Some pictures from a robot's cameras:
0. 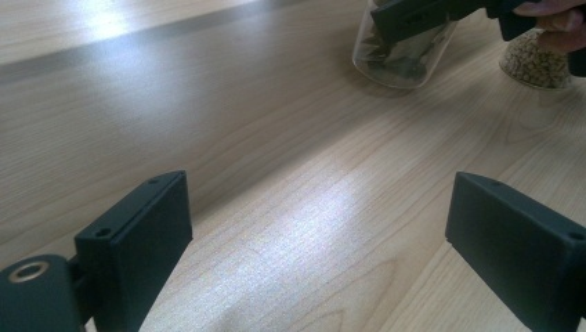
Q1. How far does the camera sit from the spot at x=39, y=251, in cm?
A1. About 14.5 cm

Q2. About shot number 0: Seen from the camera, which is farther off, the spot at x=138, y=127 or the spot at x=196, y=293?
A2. The spot at x=138, y=127

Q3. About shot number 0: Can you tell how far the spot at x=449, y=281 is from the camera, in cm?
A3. About 14.9 cm

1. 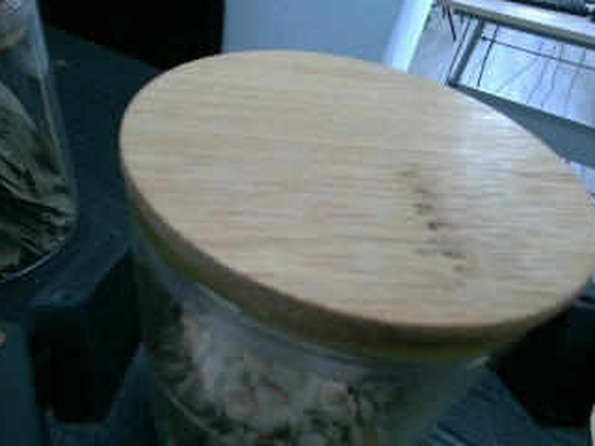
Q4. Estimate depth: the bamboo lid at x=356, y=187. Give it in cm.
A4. About 4.7 cm

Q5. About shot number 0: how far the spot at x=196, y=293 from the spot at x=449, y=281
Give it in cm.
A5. About 12.3 cm

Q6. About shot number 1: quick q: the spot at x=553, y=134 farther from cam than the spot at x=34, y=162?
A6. Yes

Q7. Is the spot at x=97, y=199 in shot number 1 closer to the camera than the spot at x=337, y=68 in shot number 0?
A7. Yes

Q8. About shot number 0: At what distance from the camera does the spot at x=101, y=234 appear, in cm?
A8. About 6.3 cm

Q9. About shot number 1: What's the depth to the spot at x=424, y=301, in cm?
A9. About 3.8 cm

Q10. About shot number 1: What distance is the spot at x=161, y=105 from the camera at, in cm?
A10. About 5.1 cm

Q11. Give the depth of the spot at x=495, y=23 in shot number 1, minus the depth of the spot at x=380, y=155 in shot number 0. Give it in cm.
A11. 97.6 cm

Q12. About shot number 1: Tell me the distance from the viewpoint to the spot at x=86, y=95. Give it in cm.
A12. About 21.4 cm

